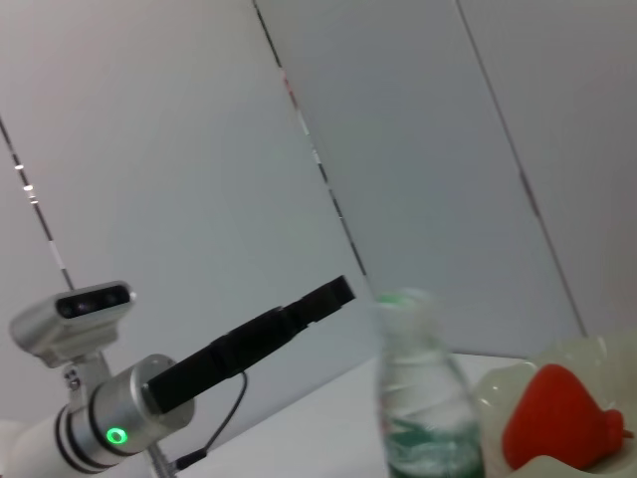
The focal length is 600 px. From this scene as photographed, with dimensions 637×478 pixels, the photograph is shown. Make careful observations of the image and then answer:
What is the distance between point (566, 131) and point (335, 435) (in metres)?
0.42

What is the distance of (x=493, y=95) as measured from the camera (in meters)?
0.60

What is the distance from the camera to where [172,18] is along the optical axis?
87.3cm

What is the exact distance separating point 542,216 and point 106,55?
0.61 meters

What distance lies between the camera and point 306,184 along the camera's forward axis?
94.3 centimetres

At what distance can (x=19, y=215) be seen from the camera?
2.584 feet

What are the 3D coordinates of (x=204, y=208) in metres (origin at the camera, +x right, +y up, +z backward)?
(-0.176, 0.047, -0.881)

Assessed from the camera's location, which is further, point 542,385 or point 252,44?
point 252,44

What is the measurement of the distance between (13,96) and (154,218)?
23.7cm

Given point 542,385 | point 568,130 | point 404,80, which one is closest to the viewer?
point 542,385

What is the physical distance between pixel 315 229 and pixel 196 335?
24.1 centimetres

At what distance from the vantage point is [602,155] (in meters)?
0.52

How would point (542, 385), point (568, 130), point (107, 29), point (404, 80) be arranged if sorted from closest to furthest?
point (542, 385) → point (568, 130) → point (404, 80) → point (107, 29)

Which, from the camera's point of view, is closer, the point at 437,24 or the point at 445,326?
the point at 437,24

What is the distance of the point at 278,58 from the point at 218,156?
0.18 metres

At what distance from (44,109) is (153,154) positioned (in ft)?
0.49

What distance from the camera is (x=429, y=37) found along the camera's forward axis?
0.64 m

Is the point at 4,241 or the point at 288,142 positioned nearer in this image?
the point at 4,241

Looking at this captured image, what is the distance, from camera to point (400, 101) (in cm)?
72.0

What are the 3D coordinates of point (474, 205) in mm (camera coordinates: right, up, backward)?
(168, 39, -679)

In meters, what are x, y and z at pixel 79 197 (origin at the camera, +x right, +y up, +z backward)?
(-0.331, 0.058, -0.818)

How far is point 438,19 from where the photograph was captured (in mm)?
623

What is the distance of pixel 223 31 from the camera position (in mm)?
901
